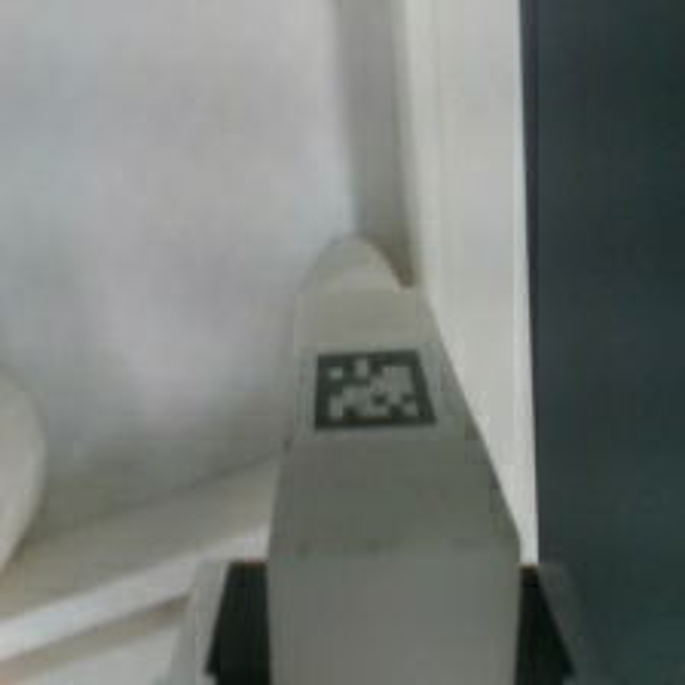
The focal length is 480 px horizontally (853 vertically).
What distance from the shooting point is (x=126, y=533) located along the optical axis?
0.477ft

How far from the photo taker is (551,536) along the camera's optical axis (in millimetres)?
172

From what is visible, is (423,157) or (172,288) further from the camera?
(172,288)

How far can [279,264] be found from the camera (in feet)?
0.479

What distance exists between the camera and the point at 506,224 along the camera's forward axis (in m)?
0.123

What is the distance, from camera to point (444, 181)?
0.395 feet

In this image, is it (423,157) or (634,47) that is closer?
(423,157)

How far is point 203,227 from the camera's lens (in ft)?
0.470

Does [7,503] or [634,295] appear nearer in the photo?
[7,503]

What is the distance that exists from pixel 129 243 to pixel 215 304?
0.086ft

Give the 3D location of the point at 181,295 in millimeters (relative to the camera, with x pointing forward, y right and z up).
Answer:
(145, -50, 7)

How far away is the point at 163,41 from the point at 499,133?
0.092 m

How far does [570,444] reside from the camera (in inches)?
6.56

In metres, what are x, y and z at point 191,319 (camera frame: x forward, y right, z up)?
(0.147, -0.047, 0.003)

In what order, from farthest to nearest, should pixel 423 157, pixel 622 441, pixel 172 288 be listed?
pixel 622 441 → pixel 172 288 → pixel 423 157

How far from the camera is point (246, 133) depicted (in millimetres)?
140

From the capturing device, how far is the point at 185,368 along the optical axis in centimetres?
14.9

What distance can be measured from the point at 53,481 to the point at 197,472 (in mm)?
44

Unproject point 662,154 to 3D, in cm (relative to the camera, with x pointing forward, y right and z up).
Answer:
(15.3, 10.0, 3.3)

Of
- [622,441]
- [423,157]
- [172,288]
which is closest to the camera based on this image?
[423,157]

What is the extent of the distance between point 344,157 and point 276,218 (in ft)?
0.074

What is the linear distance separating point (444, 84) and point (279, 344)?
2.59 inches
